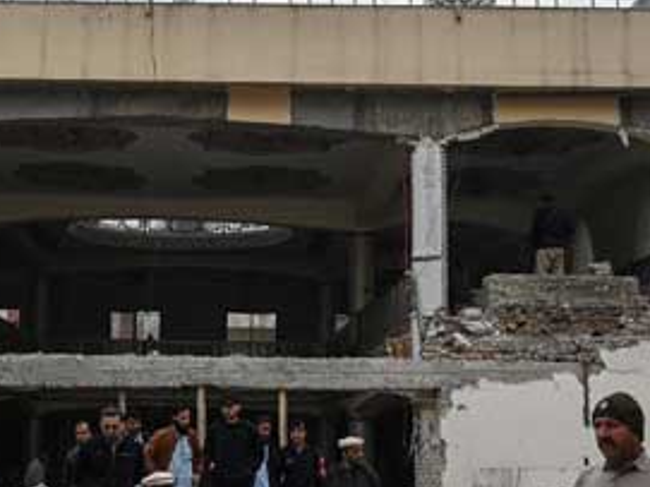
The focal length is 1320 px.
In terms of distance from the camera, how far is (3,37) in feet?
65.5

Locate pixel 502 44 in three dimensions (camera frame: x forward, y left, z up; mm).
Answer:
(20503, -2725, 3073)

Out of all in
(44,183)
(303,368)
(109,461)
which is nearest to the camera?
(109,461)

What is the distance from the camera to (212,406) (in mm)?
21969

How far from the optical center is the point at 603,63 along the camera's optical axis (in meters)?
20.6

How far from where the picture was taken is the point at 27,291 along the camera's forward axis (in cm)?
3402

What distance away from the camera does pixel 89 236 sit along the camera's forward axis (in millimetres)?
32934

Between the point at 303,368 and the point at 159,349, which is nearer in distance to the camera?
the point at 303,368

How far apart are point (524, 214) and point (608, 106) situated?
8.29m

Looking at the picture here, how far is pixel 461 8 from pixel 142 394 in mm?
8043

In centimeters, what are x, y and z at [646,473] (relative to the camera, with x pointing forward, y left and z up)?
(488, -115, -83)

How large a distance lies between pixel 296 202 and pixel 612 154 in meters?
7.14

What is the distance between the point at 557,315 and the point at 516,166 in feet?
21.4

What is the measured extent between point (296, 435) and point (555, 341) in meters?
6.94

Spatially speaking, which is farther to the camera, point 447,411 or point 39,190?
point 39,190

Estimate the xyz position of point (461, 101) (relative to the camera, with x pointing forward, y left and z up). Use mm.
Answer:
(20873, -2137, 2227)

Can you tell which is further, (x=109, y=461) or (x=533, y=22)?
(x=533, y=22)

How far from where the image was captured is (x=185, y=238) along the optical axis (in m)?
33.5

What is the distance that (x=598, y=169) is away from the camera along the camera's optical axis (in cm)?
2512

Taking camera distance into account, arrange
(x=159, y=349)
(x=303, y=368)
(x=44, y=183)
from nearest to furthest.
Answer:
(x=303, y=368)
(x=44, y=183)
(x=159, y=349)

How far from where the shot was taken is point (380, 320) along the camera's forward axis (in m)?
24.2

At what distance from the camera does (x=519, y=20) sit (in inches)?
810

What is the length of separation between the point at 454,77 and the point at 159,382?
652cm
